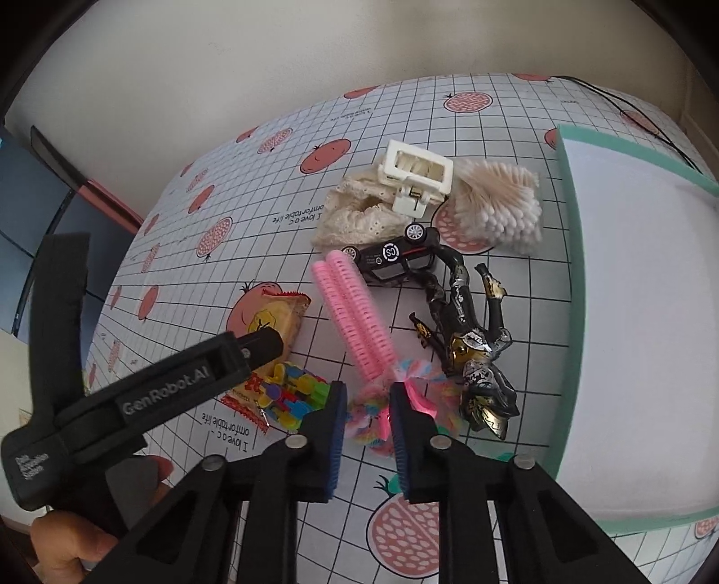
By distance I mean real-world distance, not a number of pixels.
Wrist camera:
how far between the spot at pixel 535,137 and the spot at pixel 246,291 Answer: approx. 0.334 metres
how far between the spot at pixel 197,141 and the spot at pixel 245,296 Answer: approx. 0.745 metres
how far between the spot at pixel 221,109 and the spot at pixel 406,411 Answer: approx. 0.801 metres
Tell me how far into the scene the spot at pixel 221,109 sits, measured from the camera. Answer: approx. 0.496 metres
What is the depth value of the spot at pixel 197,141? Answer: approx. 0.608 metres
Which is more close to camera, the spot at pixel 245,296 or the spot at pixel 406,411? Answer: the spot at pixel 406,411
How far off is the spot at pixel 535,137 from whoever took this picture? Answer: approx. 0.197 metres
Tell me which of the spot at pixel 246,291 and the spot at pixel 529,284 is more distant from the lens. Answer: the spot at pixel 246,291
